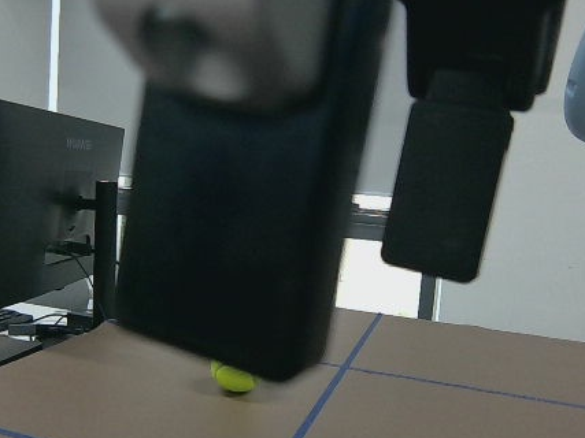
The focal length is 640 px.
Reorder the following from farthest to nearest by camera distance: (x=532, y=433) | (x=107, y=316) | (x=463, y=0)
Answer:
(x=107, y=316), (x=532, y=433), (x=463, y=0)

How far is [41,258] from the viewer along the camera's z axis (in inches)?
41.94

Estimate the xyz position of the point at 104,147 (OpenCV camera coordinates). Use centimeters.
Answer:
(-38.0, -14.6, 127.4)

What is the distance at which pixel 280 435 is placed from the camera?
0.668 metres

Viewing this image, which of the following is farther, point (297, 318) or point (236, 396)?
point (236, 396)

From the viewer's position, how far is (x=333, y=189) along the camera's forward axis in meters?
0.078

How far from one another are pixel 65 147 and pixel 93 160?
0.417 ft

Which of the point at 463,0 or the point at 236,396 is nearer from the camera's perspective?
the point at 463,0

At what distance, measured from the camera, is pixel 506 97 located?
14.6cm

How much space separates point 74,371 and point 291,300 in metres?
0.794

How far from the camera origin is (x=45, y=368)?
80.0 centimetres

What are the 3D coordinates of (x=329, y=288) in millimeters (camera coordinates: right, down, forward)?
(5, 9, 81)

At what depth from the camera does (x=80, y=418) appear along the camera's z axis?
0.660 meters

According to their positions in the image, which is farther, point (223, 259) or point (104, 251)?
point (104, 251)

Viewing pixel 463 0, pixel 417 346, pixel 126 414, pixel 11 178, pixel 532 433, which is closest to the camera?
pixel 463 0

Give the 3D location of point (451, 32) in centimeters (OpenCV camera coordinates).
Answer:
(3.3, -3.9, 13.4)

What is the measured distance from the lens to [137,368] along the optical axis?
0.834 meters

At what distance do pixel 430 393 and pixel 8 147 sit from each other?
698mm

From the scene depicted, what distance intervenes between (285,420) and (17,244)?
21.37 inches

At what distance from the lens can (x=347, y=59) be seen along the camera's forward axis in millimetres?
76

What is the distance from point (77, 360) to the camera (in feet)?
2.758

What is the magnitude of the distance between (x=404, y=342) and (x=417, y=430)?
0.372m
